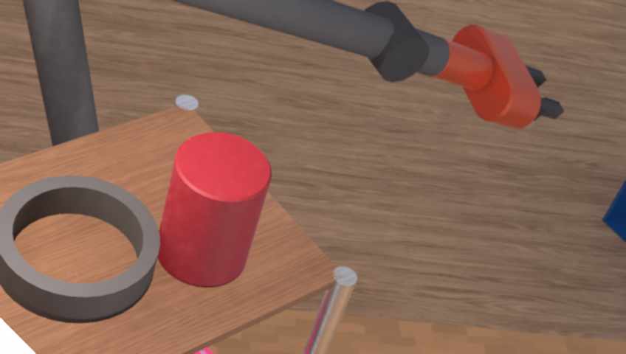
Q1. Which of these is closer to the viewer: the point at (x=497, y=104) or the cylinder at (x=212, y=209)? Answer in a sentence.
A1. The cylinder at (x=212, y=209) is closer.

Q2. Compare the point at (x=268, y=313) with the point at (x=488, y=110): which one is closer to the camera? Tell me briefly.
A2. Closer: the point at (x=268, y=313)

Q3. What's the straight distance from the cylinder at (x=212, y=209) over to the point at (x=235, y=342) in feet? Answer in a sentence.
A3. It comes to 2.7 feet.

Q4. Does the point at (x=571, y=191) lie beyond 20 feet of the camera? True or false?
A4. False.

Q5. Estimate the camera's range to the point at (x=345, y=184). [feet] Answer in a sentence.
A5. I'd estimate 8.8 feet.

